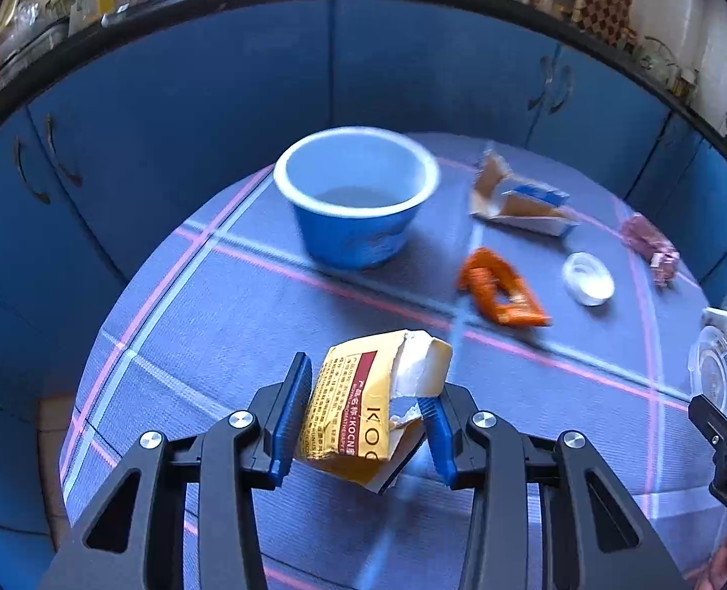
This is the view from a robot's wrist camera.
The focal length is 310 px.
The depth of the yellow wrapper located at (363, 406) is 7.9 centimeters.
The camera is separated from the orange wrapper located at (502, 287) by 17.4 centimeters.
The blue cup located at (355, 197) lies at roughly 19.9 centimeters from the camera.
In the depth comparison of the spot at (625, 335) and the spot at (464, 542), the closer one is the spot at (464, 542).
Along the camera's viewing axis, the spot at (125, 208) is 30.5 centimeters out.
In camera coordinates, the spot at (437, 406) has a depth of 8.3 centimeters.
Of the spot at (437, 146) and the spot at (475, 69), nearest the camera position is the spot at (437, 146).
The distance from the camera to the spot at (136, 126) is 23.5 centimeters.
